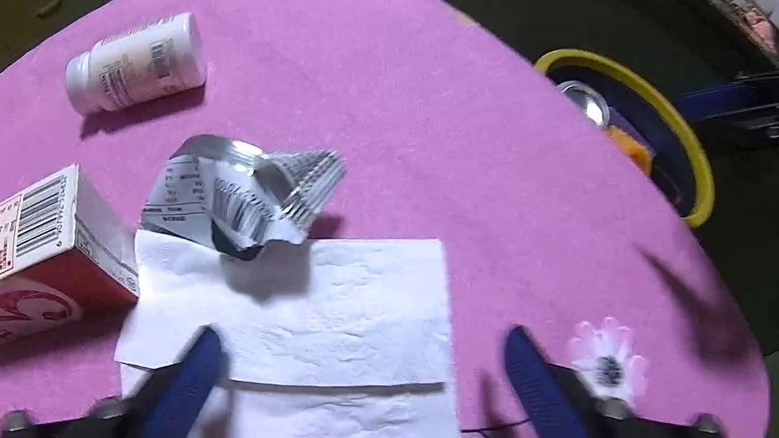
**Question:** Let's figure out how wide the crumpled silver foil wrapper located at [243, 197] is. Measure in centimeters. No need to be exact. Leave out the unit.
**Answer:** 4

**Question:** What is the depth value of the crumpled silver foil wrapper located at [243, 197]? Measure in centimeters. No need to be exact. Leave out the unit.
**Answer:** 11

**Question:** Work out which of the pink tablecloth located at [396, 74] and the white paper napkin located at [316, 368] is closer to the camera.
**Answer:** white paper napkin

